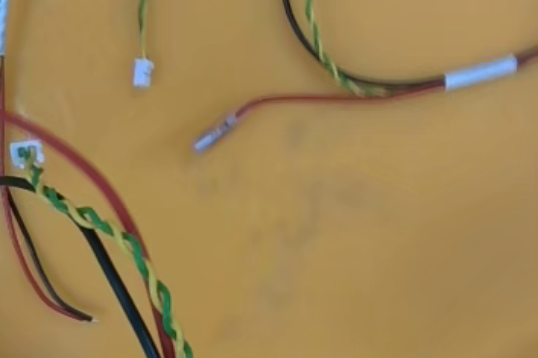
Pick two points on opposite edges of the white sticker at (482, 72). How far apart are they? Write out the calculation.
Actual size: about 2.3 cm
Edge pixels: (446, 83), (517, 62)
Size in the image = sqrt((517 - 446)^2 + (83 - 62)^2) = 74 px
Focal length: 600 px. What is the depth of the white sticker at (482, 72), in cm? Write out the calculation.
Depth = focal length * actual size / size in the image = 600 * 2.3 / 74 = 18.6 cm
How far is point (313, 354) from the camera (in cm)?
22.4
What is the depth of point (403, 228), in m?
0.21
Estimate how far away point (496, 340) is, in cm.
22.0
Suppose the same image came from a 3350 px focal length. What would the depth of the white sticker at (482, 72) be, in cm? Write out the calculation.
Depth = focal length * actual size / size in the image = 3350 * 2.3 / 74 = 104.1 cm
